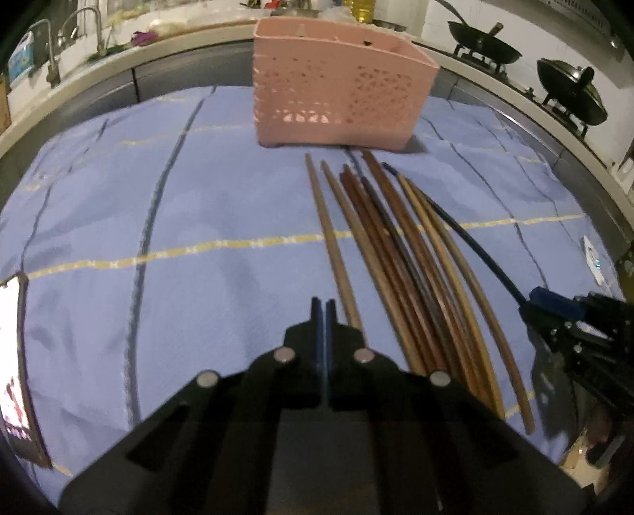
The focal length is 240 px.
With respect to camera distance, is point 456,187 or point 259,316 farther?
point 456,187

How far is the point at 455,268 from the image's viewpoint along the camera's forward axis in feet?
0.519

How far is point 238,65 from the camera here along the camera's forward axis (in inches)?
18.52

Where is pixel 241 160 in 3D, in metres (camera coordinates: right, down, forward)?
(-0.066, -0.076, 0.188)

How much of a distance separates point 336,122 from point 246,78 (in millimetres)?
513

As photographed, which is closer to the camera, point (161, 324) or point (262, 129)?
point (161, 324)

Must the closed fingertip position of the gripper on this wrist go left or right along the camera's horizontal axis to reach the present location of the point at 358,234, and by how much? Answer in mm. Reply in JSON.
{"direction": "right", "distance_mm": 24}

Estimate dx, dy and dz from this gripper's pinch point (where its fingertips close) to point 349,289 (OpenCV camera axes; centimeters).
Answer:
(1.6, -1.3, 0.6)

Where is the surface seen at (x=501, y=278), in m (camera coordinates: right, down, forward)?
(0.145, 0.022, 0.158)

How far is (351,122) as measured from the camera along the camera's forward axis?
0.651 feet

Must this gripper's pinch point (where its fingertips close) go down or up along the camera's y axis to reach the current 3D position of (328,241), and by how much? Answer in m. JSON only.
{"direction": "up", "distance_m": 0.041}

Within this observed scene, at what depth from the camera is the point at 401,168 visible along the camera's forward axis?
213 millimetres

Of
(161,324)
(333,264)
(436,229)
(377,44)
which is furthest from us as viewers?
(377,44)

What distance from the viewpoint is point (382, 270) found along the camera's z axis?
0.145 m

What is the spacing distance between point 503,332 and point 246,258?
0.597ft

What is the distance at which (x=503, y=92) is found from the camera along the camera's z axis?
41.3 centimetres

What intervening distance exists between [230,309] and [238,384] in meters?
0.056

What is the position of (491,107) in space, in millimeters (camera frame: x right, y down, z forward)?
(478, -402, 475)

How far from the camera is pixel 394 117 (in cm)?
19.7

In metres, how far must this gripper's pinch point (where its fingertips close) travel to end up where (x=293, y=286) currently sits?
0.021

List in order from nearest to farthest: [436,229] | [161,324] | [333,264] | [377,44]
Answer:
[161,324], [333,264], [436,229], [377,44]

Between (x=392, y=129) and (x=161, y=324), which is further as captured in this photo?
(x=392, y=129)

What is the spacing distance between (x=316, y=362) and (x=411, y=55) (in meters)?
0.287

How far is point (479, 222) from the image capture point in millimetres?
191

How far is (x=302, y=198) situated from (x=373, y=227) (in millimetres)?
54

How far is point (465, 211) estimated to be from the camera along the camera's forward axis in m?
0.196

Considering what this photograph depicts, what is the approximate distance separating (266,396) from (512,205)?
30.5cm
